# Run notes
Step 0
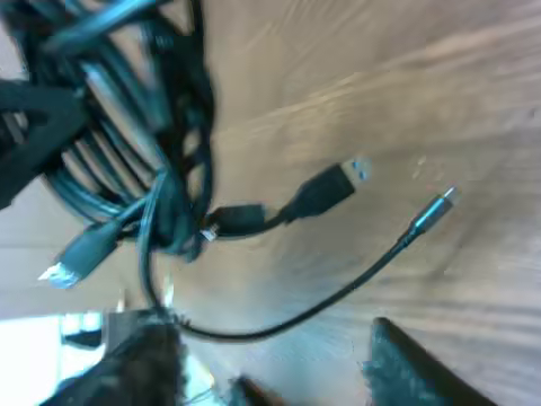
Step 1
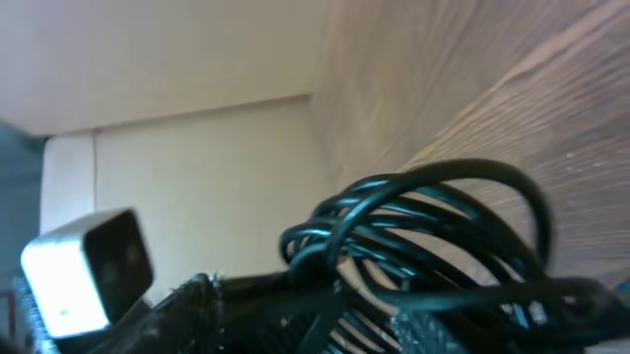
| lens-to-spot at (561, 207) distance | 25.7 cm |
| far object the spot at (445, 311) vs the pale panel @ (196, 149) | The pale panel @ (196, 149) |
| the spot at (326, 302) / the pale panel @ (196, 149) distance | 86.9 cm |
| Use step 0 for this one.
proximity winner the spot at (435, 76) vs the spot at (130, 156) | The spot at (130, 156) |
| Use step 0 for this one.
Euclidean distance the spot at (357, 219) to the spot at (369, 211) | 1.6 cm |
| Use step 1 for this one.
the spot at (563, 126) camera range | 23.9 cm |
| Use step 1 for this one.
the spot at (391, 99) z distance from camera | 49.0 cm |
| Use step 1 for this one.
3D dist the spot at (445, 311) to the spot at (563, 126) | 24.2 cm |
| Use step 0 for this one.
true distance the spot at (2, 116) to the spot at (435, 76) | 25.6 cm |
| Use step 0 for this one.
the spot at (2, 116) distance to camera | 15.0 cm |
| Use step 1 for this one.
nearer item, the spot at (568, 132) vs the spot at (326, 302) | The spot at (326, 302) |
